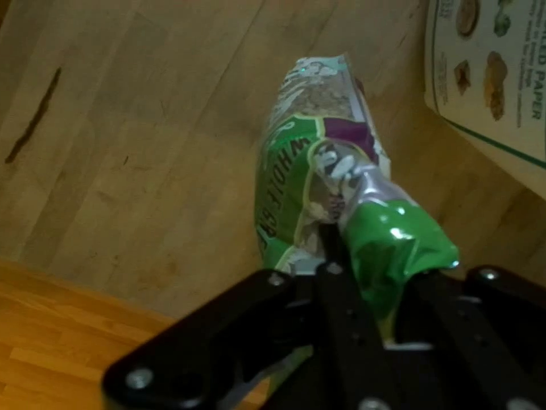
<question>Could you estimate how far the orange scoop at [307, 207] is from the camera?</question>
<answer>The camera can't see the orange scoop from here.</answer>
